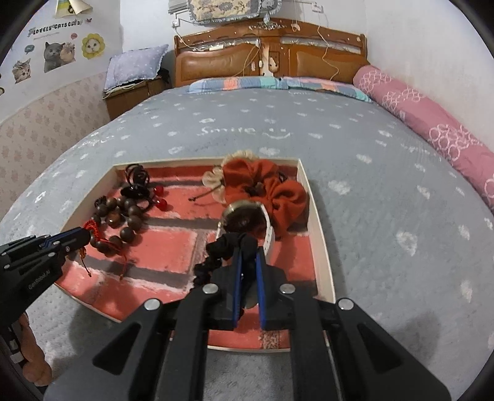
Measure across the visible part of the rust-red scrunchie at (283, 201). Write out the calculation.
Actual span ≈ 10.4 cm
Opposite edges: (223, 165), (299, 215)
Apparent span = sqrt((299 - 223)^2 + (215 - 165)^2) = 91 px
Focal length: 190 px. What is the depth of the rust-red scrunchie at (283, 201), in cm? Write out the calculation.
Distance from the camera = focal length * actual span / apparent span = 190 * 10.4 / 91 = 21.7 cm
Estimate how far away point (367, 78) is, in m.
0.964
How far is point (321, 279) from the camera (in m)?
0.148
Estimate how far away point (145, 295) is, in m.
0.152
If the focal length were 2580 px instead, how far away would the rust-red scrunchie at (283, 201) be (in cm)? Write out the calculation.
Distance from the camera = focal length * actual span / apparent span = 2580 * 10.4 / 91 = 294.9 cm
